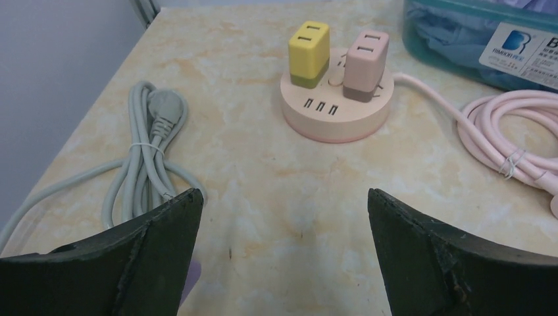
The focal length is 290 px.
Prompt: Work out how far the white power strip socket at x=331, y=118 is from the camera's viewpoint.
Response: 24.6 cm

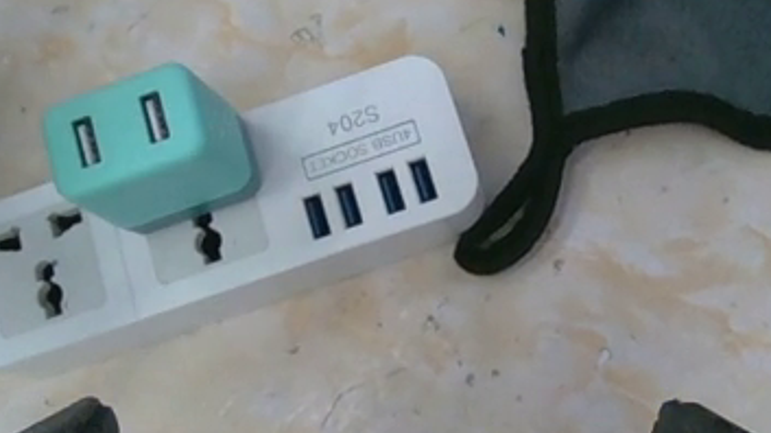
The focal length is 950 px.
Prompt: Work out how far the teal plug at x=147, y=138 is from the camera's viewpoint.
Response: 22.3 cm

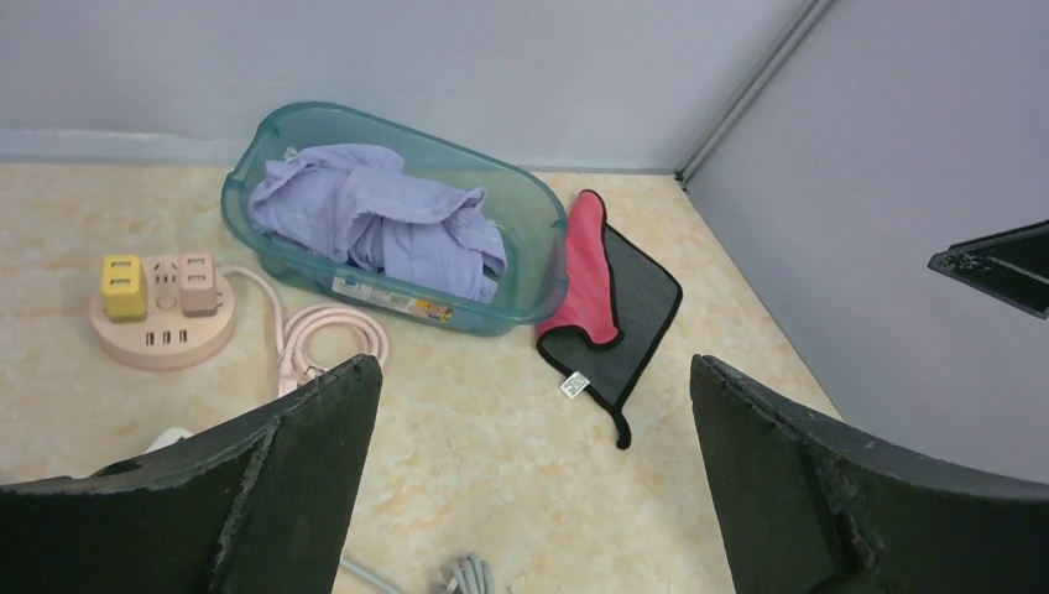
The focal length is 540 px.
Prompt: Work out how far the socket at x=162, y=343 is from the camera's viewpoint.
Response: 45.2 cm

